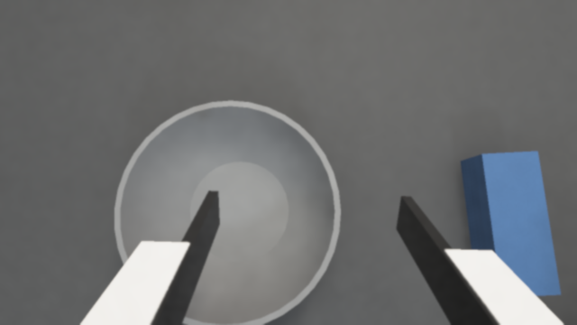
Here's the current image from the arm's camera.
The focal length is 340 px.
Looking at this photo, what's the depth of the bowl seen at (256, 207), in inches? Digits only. 8.3
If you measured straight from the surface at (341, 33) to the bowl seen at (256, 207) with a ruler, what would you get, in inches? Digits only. 5.1
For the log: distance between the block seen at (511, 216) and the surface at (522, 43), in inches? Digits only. 4.8
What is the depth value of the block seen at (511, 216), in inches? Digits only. 7.3
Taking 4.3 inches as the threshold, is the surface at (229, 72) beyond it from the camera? Yes
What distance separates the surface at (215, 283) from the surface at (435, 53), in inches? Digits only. 7.9
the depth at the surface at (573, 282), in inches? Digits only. 8.0
